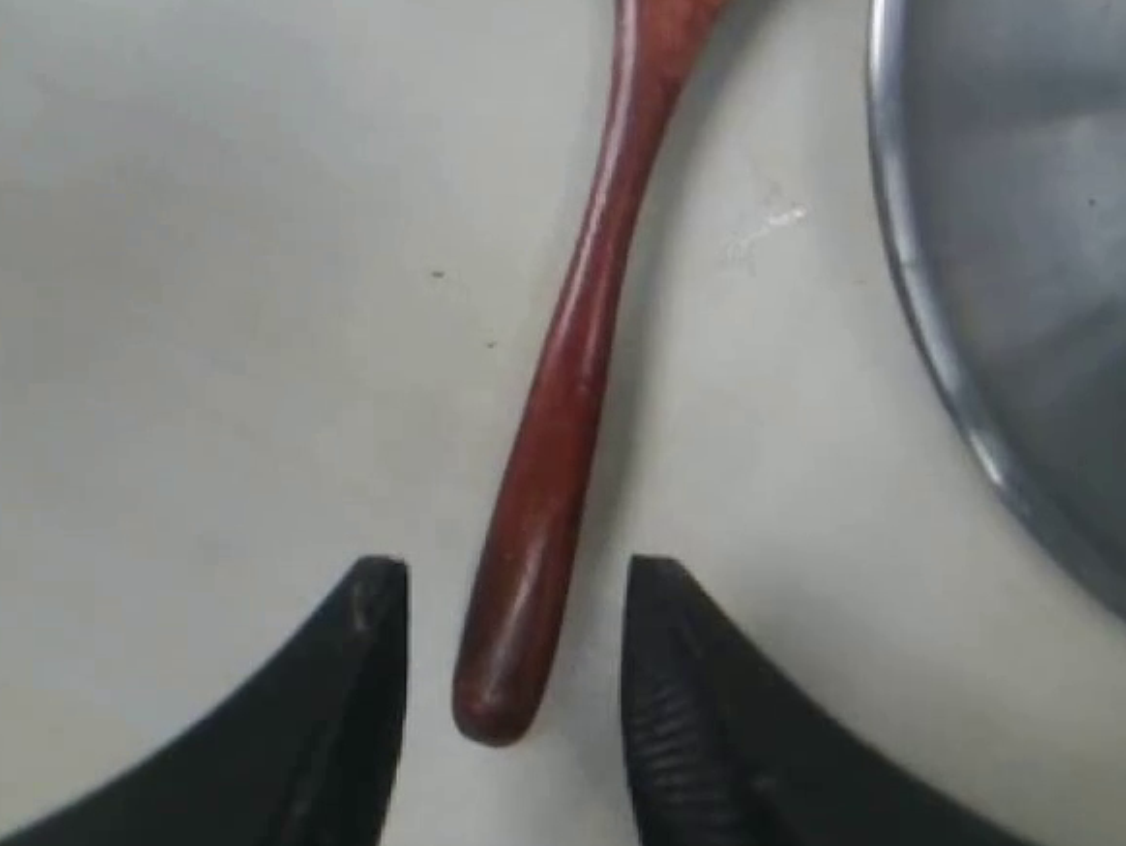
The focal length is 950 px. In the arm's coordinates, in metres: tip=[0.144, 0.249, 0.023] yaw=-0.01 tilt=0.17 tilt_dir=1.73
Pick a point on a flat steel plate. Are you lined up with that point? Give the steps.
Flat steel plate: pixel (1041, 200)
Going straight down, the gripper lands at: (524, 553)
Offset right in the picture ~ 0.074 m
Offset up in the picture ~ 0.054 m
Picture right, in the arm's axes = (cos(yaw), sin(yaw)) = (cos(-0.01), sin(-0.01)) = (1.000, -0.010)
Picture up, in the arm's axes = (-sin(yaw), cos(yaw)) = (0.010, 1.000)
Move = offset right * picture right + offset up * picture up = 0.074 * (1.000, -0.010) + 0.054 * (0.010, 1.000) = (0.075, 0.053) m
New position = tip + move = (0.144, 0.249) + (0.075, 0.053) = (0.219, 0.302) m
Distance to move = sqrt(0.075**2 + 0.053**2) = 0.092 m
Lined up (within 0.02 m)? 0.092 >= 0.02, so no
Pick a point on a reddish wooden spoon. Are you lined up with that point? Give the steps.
Reddish wooden spoon: pixel (571, 382)
Going straight down, the gripper lands at: (524, 553)
Offset right in the picture ~ 0.006 m
Offset up in the picture ~ 0.026 m
Picture right, in the arm's axes = (cos(yaw), sin(yaw)) = (cos(-0.01), sin(-0.01)) = (1.000, -0.010)
Picture up, in the arm's axes = (-sin(yaw), cos(yaw)) = (0.010, 1.000)
Move = offset right * picture right + offset up * picture up = 0.006 * (1.000, -0.010) + 0.026 * (0.010, 1.000) = (0.006, 0.026) m
New position = tip + move = (0.144, 0.249) + (0.006, 0.026) = (0.150, 0.275) m
Distance to move = sqrt(0.006**2 + 0.026**2) = 0.027 m
Lined up (within 0.02 m)? 0.027 >= 0.02, so no
